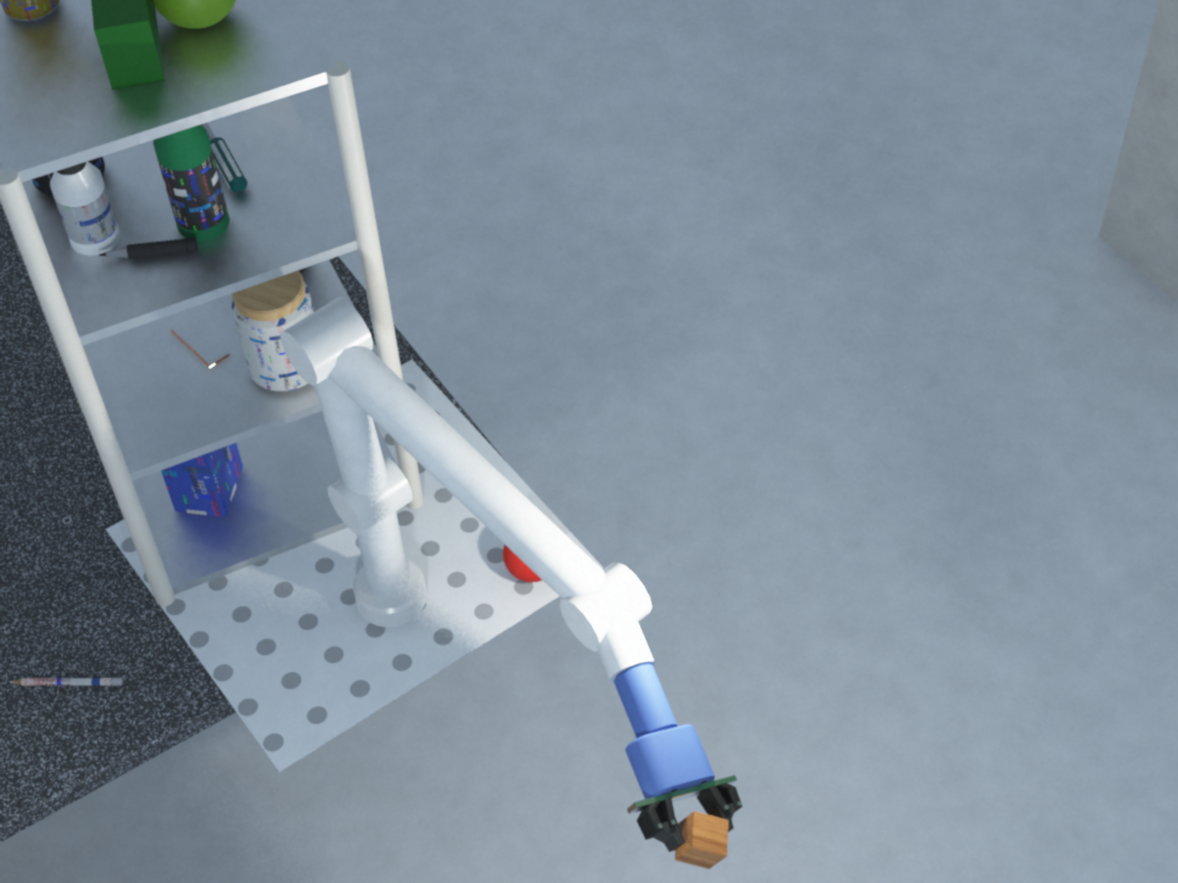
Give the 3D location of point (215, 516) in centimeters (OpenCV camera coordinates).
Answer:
(-43.6, 8.8, 216.1)

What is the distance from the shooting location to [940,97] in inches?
140.02

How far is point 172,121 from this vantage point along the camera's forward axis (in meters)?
1.63

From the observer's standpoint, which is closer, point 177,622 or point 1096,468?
point 177,622

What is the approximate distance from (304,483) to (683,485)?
3.095 feet

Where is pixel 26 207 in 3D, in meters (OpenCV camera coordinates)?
(-0.492, -0.205, 1.618)

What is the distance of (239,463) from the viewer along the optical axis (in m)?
2.19

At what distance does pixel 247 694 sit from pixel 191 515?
0.828ft

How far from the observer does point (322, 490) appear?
2.18m

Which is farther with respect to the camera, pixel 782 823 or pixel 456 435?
pixel 782 823

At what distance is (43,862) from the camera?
2.61 m

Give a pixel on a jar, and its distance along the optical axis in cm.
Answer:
[265,326], 190.9 cm

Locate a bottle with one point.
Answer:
[85,209]

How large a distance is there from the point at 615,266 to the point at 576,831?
1.11 metres

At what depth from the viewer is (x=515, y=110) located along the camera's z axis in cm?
357.3

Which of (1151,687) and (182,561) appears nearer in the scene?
(182,561)

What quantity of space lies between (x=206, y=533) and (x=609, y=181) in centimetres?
150.1

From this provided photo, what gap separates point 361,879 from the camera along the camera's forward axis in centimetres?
258.2

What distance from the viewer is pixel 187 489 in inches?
83.68
